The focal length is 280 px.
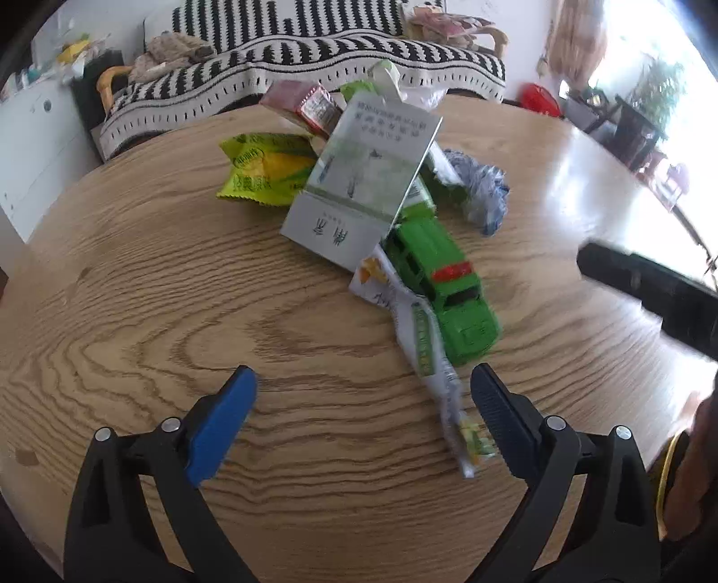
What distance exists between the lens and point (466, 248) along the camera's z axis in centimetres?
16.6

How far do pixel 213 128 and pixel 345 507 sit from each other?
1.321ft

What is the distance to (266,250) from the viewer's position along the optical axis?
0.16 m

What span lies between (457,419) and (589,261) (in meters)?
0.10

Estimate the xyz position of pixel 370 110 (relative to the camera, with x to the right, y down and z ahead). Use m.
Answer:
(0.006, -0.106, 0.135)

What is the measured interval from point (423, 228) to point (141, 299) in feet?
0.59

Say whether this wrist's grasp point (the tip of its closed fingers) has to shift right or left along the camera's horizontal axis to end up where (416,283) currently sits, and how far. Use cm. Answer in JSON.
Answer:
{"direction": "right", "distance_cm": 2.7}

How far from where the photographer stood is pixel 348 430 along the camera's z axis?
0.352 feet

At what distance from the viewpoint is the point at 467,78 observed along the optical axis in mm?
791

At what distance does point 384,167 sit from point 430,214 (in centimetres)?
4.2

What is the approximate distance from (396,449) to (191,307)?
130mm

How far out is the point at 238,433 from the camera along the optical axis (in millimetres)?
103

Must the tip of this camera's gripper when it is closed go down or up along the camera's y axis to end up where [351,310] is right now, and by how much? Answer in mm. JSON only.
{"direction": "up", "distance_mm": 25}

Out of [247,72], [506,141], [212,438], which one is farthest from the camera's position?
[247,72]

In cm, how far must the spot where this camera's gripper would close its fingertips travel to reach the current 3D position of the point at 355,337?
1.3

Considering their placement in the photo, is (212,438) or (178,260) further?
(178,260)

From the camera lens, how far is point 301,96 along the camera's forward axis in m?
0.12

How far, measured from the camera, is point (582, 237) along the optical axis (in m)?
0.18

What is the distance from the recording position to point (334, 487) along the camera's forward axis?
9.3 cm

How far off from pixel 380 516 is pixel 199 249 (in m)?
0.18

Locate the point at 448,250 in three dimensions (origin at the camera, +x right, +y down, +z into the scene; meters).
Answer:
(0.044, -0.021, 0.131)

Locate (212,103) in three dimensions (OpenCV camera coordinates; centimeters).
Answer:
(-48.7, -62.3, 65.7)

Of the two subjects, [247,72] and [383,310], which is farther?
[247,72]

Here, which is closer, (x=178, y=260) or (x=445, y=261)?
(x=445, y=261)

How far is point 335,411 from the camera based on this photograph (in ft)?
0.37

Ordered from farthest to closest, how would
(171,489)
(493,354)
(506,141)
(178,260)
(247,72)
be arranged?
1. (247,72)
2. (506,141)
3. (178,260)
4. (493,354)
5. (171,489)

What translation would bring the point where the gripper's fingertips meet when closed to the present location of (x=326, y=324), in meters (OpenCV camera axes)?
(-0.016, -0.019, 0.005)
